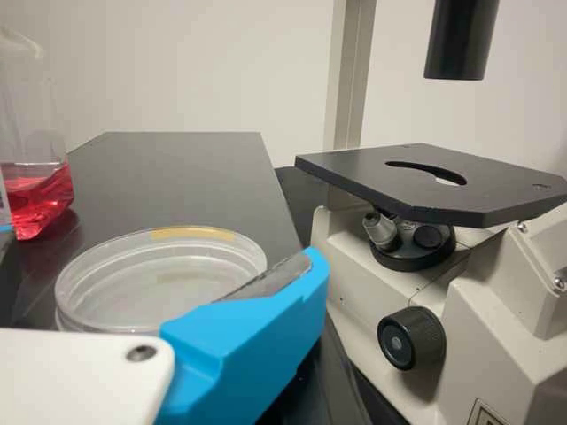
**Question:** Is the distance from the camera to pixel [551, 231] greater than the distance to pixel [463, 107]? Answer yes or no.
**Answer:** no

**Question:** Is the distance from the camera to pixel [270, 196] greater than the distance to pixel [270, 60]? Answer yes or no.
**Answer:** no

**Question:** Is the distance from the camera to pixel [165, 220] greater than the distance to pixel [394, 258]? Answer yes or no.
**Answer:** no

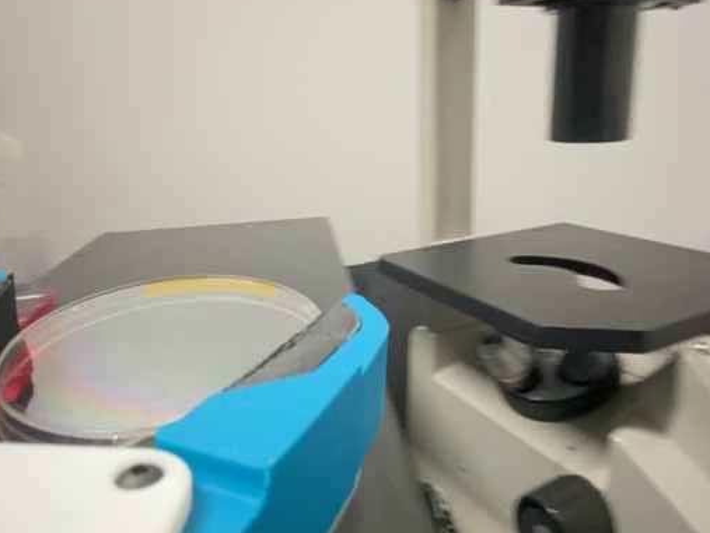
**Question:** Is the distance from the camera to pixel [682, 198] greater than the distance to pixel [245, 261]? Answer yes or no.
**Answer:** yes

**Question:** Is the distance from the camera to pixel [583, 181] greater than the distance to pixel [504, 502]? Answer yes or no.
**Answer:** yes

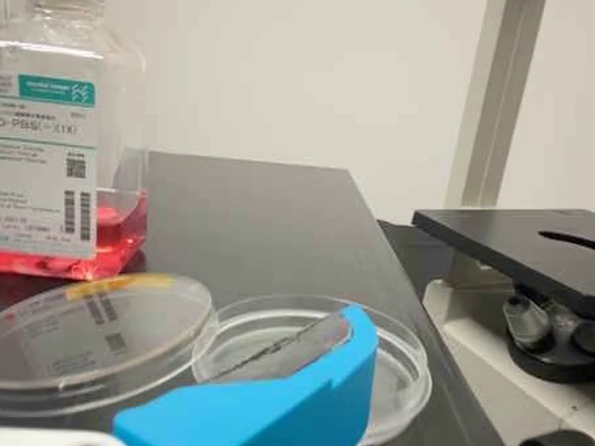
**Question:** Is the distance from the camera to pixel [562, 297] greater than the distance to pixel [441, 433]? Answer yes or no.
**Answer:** yes

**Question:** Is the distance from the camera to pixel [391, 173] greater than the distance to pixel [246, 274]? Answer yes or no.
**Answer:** yes

